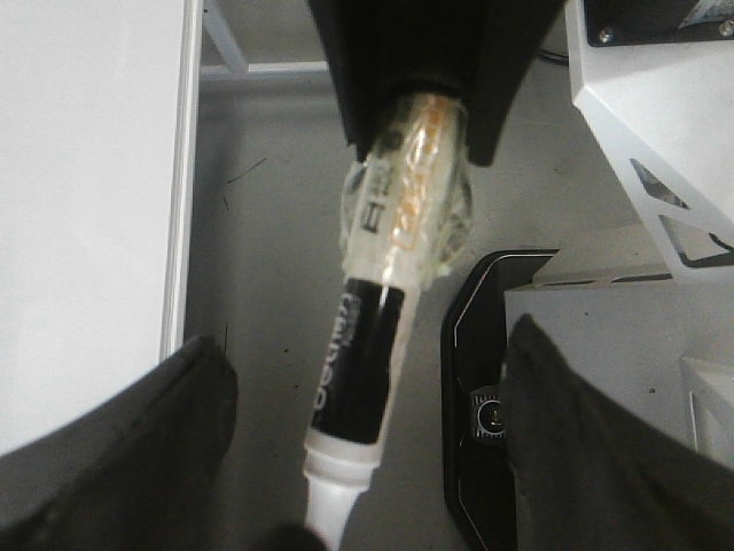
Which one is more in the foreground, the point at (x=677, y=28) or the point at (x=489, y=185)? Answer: the point at (x=677, y=28)
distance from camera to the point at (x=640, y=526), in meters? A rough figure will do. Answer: 0.07 m
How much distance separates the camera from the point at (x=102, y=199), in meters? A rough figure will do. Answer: 0.37 m
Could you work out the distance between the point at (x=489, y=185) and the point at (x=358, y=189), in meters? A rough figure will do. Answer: 1.05 m
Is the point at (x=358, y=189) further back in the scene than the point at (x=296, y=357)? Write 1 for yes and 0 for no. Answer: 0
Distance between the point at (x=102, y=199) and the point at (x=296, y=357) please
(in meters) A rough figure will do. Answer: 0.74 m
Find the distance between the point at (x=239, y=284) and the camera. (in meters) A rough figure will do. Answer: 1.11 m
